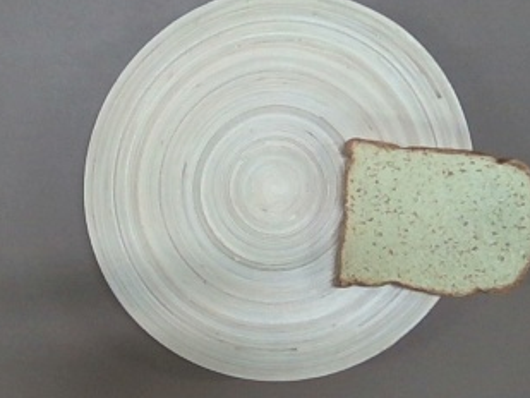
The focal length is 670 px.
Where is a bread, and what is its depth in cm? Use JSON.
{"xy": [441, 222], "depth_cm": 49.4}
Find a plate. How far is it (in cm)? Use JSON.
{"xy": [223, 127], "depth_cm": 52.4}
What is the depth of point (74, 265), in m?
0.548
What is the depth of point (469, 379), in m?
0.562
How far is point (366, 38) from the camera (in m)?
0.500
